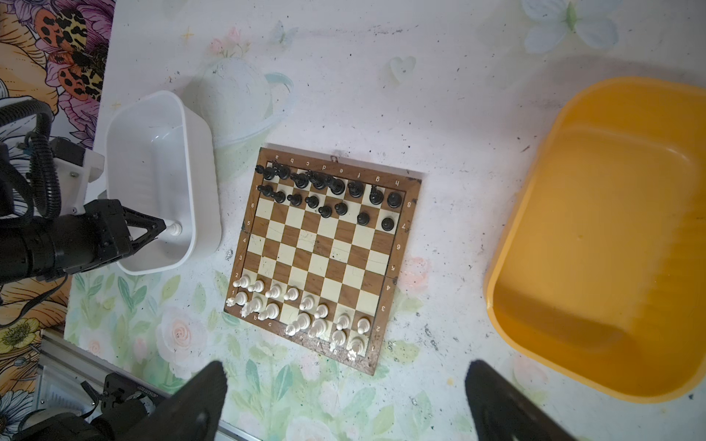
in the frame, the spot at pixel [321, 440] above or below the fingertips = below
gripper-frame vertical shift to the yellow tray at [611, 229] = down: 26 mm
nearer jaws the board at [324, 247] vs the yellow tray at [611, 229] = the board
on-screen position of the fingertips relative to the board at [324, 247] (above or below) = below
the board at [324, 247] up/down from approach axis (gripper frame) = down: 81 mm
